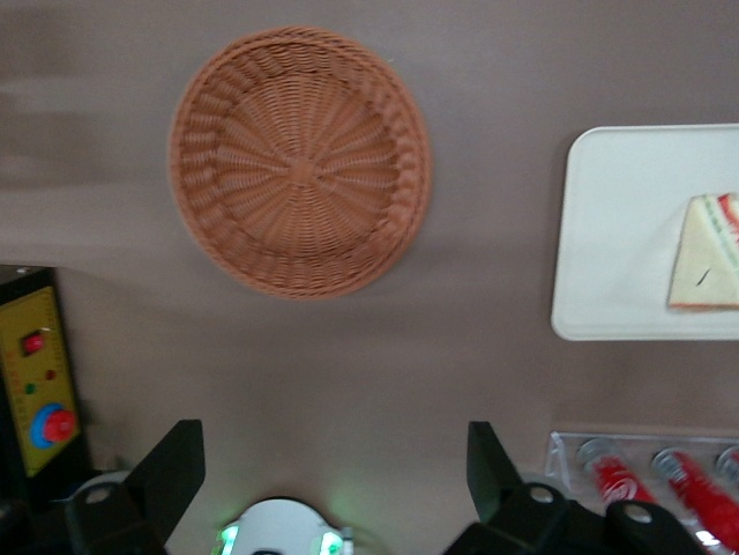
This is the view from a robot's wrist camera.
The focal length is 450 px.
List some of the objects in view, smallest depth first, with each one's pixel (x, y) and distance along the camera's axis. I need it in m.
1. red soda can: [718, 513], 0.528 m
2. round wicker basket: [300, 160], 0.532 m
3. white rectangular tray: [628, 192], 0.539 m
4. yellow black control box: [45, 454], 0.590 m
5. red soda can: [602, 458], 0.616 m
6. clear plastic container: [562, 464], 0.646 m

